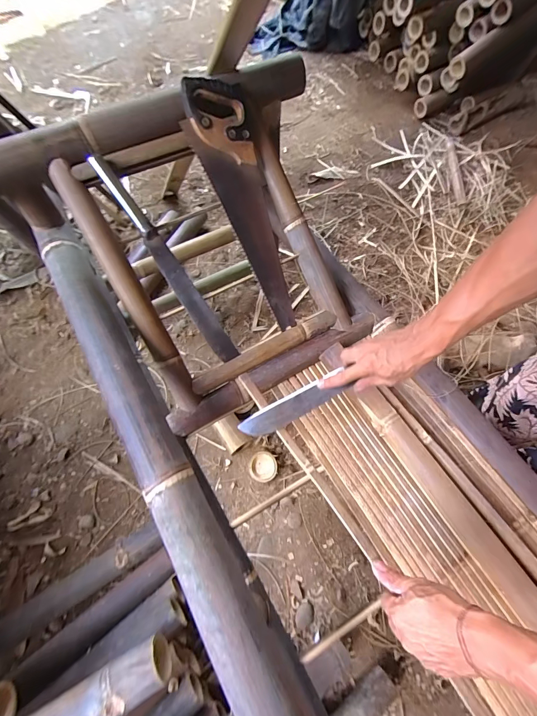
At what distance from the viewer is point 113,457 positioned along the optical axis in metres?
0.925

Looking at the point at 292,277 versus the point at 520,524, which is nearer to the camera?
the point at 520,524

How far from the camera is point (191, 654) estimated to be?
739 mm

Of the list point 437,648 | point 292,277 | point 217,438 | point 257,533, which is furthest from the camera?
point 292,277

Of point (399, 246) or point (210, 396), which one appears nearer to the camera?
point (210, 396)

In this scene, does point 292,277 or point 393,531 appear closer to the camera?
point 393,531

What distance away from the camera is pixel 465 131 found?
1521mm

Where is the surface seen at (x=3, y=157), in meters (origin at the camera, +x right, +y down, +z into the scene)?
(-0.404, -0.306, 0.519)

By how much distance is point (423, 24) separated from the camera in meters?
1.344

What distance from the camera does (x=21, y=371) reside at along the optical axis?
1011 millimetres

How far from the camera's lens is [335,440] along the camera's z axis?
0.649 m

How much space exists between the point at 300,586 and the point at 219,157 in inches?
37.34

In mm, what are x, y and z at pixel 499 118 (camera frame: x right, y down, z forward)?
(1049, -1085, 1543)

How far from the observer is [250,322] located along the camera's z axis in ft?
3.716

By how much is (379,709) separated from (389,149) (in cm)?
184.2

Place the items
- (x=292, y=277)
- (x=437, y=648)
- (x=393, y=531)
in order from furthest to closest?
(x=292, y=277) → (x=393, y=531) → (x=437, y=648)

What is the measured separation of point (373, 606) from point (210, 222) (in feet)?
4.023

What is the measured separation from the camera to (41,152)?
21.66 inches

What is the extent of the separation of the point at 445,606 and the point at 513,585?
288mm

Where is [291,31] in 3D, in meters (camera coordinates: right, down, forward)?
(0.122, -1.762, 1.838)

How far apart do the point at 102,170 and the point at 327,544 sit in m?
0.941

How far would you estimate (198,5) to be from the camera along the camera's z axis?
1995 millimetres

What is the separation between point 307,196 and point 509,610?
137.4cm
